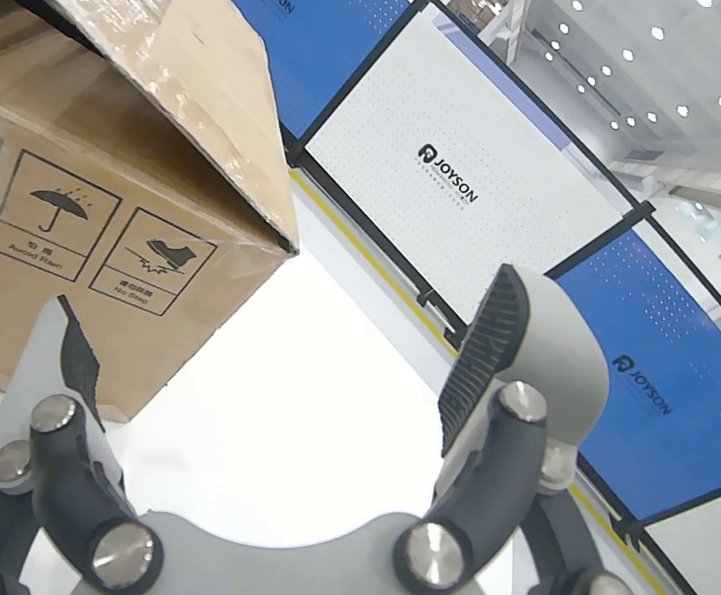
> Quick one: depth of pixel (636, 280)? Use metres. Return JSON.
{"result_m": 2.31}
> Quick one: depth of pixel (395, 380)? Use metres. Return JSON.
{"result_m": 0.49}
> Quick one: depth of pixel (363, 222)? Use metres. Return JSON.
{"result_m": 2.61}
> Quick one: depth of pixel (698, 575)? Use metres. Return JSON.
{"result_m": 2.70}
